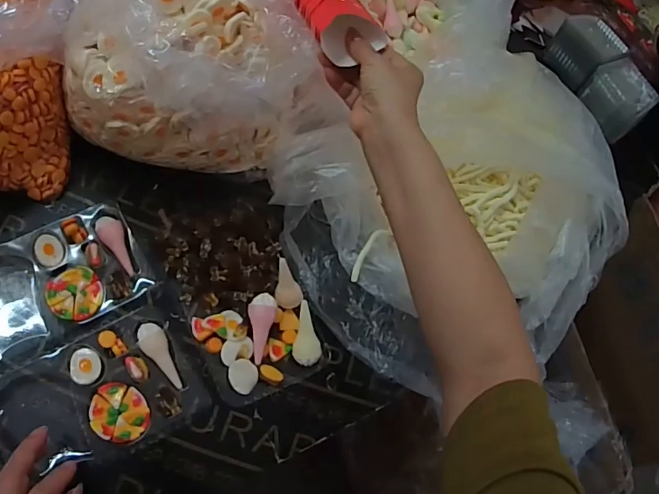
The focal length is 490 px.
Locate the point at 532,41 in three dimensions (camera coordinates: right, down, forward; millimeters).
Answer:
(456, -406, 908)

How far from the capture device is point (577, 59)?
0.842 m

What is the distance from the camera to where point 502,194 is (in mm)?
558

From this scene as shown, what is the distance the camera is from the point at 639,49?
1.121 m

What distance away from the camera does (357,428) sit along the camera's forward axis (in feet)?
2.703

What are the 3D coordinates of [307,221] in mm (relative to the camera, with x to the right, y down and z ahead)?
(-25, -29, 545)

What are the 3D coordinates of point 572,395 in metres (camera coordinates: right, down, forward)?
(0.502, 0.300, 0.860)

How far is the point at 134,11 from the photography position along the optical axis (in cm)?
35.6

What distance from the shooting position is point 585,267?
0.601 metres

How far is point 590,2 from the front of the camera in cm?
113.3

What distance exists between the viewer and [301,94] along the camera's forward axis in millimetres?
526

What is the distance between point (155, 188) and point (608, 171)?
61.1cm

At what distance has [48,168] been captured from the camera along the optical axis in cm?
44.6

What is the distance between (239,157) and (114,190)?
14.5 centimetres
